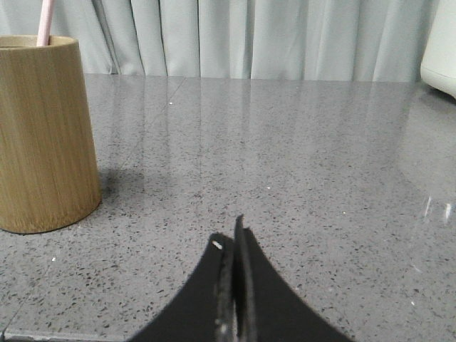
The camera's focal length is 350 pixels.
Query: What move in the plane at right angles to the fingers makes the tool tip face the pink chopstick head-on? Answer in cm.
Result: left by 14.0; up by 8.2
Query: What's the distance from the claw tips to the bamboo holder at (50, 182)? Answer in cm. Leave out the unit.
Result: 18.2
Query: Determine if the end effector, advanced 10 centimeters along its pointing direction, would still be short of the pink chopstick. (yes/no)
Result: Yes.
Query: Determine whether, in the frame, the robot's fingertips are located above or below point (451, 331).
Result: Above.
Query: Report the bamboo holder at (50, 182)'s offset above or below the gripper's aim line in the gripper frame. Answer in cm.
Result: down by 2.9
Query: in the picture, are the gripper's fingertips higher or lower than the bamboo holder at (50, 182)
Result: Lower.
